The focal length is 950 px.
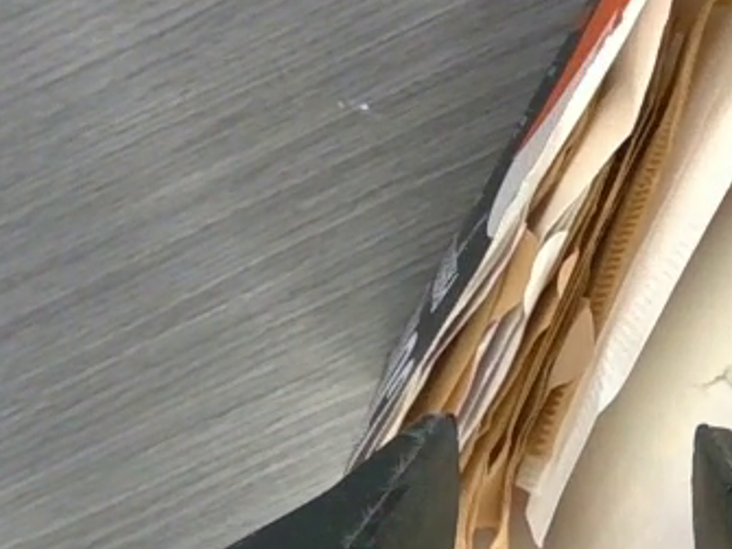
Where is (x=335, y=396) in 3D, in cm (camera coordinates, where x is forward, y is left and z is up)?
(29.6, 0.8, -3.7)

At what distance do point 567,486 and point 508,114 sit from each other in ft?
0.432

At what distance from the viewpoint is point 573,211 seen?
0.164 meters

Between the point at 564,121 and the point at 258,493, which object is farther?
the point at 258,493

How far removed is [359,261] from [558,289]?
12.5cm

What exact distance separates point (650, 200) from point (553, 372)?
0.118 feet

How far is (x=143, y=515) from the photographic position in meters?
0.309

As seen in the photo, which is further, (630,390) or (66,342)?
(66,342)

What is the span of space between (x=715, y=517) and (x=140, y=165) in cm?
21.7

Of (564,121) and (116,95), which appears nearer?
(564,121)

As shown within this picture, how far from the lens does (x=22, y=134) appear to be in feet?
0.957

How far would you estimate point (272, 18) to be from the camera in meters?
0.278

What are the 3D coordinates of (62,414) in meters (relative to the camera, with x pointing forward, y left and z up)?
(0.305, 0.087, -0.042)

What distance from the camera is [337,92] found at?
0.280 meters

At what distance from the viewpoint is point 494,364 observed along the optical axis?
0.550 ft

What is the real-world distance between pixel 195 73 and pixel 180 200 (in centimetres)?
3.6

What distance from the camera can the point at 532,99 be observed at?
273 mm

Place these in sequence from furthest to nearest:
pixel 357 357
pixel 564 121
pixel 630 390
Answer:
pixel 357 357
pixel 630 390
pixel 564 121

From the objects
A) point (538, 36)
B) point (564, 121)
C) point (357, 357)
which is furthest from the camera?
point (357, 357)

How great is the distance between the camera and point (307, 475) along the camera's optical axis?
0.301 m

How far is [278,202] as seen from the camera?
28.7 cm

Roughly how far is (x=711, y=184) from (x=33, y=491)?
0.776ft

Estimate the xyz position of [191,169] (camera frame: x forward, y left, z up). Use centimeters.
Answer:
(28.8, 4.7, 2.9)
